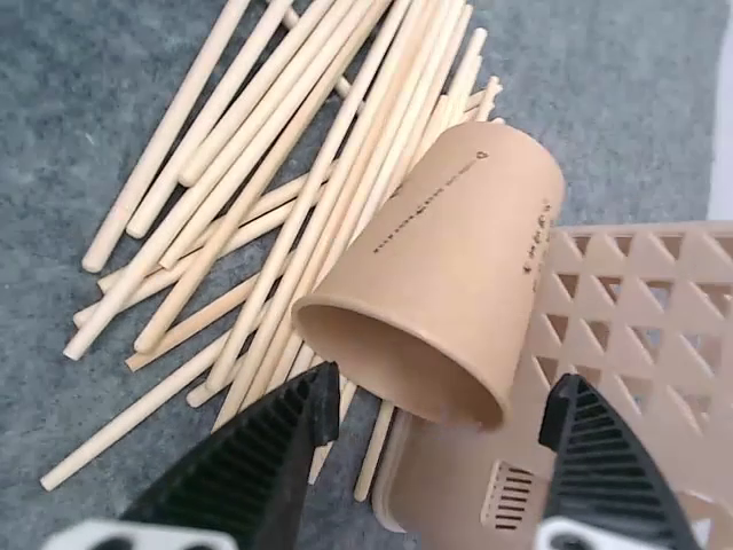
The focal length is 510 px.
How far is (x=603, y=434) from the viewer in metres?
0.097

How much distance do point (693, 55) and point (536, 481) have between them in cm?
33.9

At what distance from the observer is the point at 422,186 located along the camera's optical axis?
16.8 centimetres

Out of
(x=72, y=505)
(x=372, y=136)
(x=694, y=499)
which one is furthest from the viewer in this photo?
(x=372, y=136)

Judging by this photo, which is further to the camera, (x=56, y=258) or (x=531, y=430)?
(x=531, y=430)

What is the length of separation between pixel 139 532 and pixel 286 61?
0.148m

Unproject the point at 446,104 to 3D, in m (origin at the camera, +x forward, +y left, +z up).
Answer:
(0.222, -0.029, 0.073)

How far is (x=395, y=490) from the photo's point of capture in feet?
0.709

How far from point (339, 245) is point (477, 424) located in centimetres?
8.1

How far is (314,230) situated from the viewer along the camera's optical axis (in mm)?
189

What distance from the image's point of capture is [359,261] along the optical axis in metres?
0.148

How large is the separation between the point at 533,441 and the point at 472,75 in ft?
0.507

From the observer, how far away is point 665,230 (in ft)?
0.531

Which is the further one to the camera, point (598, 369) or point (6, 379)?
point (598, 369)

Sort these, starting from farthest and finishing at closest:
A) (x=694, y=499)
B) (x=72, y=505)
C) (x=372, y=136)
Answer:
(x=372, y=136), (x=72, y=505), (x=694, y=499)

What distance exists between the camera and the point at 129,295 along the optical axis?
0.150 metres

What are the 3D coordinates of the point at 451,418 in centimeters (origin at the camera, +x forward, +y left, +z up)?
(17.5, -2.5, -4.9)

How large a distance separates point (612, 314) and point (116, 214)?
6.06 inches

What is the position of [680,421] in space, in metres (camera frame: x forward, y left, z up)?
(0.141, -0.083, -0.040)

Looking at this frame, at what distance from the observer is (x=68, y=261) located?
0.147 metres

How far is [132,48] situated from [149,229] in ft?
0.173

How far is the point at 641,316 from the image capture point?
6.24 inches
